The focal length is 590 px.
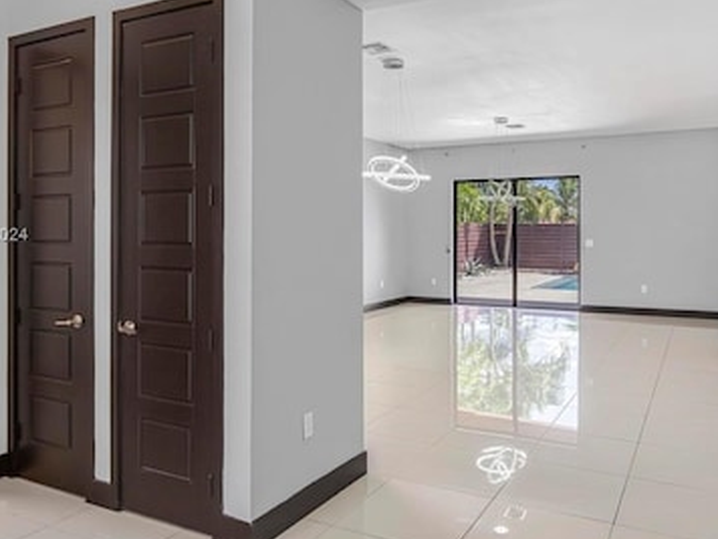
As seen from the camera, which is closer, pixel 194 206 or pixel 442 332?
pixel 194 206

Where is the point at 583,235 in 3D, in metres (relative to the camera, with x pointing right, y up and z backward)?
(3.78, 0.58, -9.46)

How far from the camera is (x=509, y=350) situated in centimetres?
683

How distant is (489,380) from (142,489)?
335 centimetres

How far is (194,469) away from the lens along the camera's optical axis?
2.85 m

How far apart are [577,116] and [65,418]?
22.7ft

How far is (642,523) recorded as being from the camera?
276 cm

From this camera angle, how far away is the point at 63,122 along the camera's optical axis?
10.7 ft

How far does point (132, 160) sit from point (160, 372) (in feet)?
3.41

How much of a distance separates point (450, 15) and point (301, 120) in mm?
2007

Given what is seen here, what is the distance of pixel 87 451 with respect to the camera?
3.25m

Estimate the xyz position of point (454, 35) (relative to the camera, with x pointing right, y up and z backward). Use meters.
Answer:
(0.80, 1.93, -4.66)

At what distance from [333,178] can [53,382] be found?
187cm

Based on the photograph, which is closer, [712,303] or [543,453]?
[543,453]

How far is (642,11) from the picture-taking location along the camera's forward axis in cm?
403

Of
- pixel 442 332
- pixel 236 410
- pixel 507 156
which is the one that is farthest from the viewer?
pixel 507 156

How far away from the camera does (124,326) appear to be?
304 centimetres

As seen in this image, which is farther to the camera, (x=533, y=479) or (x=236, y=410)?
(x=533, y=479)

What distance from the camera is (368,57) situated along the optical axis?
5.38 m

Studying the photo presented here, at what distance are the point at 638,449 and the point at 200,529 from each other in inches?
104

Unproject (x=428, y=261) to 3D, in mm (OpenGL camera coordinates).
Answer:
(1354, 173, -10999)

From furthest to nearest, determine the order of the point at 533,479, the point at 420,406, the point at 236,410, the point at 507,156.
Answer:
the point at 507,156 > the point at 420,406 > the point at 533,479 > the point at 236,410

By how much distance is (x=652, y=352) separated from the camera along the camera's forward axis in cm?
649
